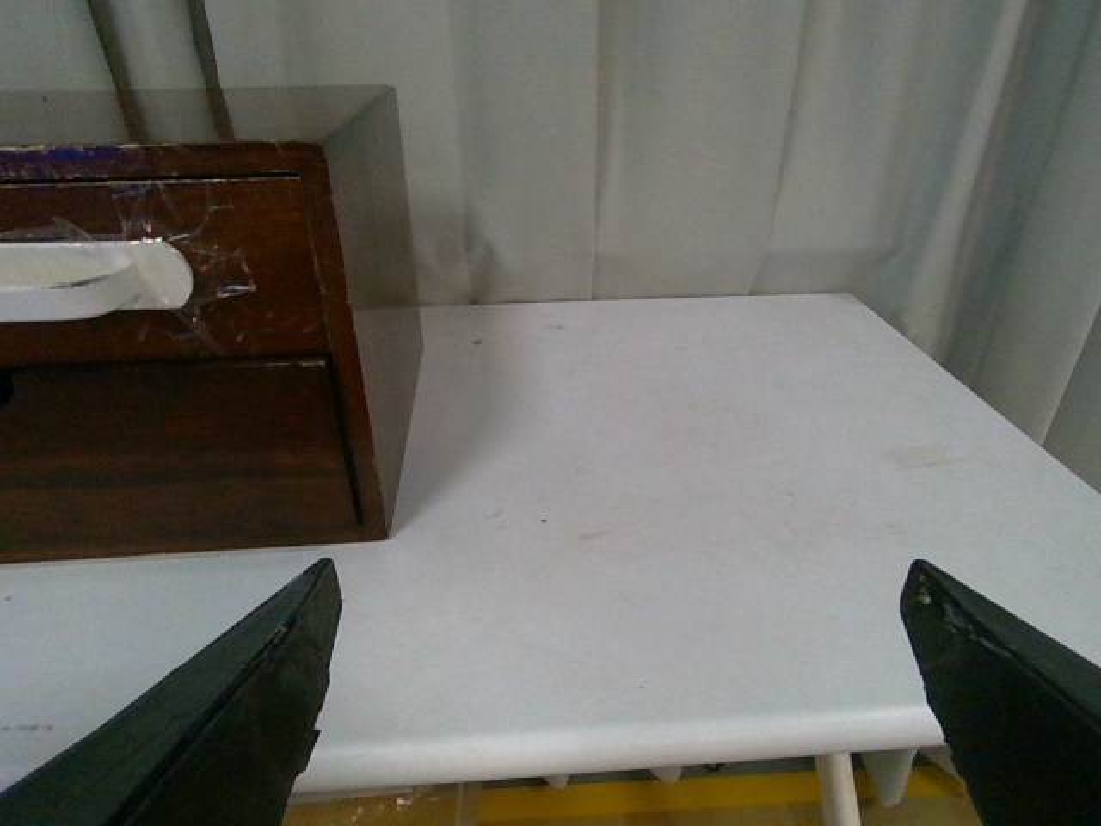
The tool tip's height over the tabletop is 19 centimetres.
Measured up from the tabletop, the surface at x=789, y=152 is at 15 centimetres.
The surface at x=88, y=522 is 3 centimetres above the tabletop.
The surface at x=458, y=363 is 0 centimetres above the tabletop.
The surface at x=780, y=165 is 14 centimetres above the tabletop.
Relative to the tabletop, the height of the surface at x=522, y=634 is 0 centimetres.
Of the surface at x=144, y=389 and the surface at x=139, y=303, the surface at x=144, y=389 is lower.
